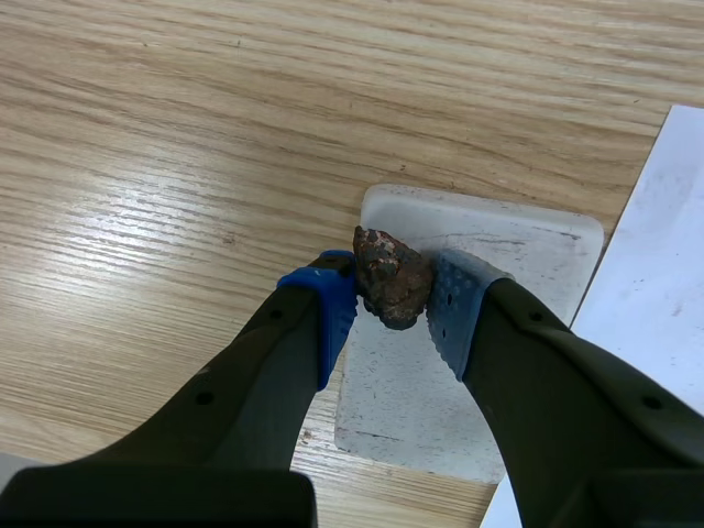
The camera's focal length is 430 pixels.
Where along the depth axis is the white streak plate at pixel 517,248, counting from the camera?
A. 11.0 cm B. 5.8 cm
A.
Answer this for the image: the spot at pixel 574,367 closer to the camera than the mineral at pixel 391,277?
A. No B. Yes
B.
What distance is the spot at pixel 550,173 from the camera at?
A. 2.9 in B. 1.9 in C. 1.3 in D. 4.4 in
D.
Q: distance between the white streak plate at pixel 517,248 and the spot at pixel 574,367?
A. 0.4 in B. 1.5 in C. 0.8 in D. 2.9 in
B.
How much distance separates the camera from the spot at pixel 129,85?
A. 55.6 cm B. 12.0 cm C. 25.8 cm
B.
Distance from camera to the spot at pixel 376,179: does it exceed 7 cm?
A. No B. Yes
B.
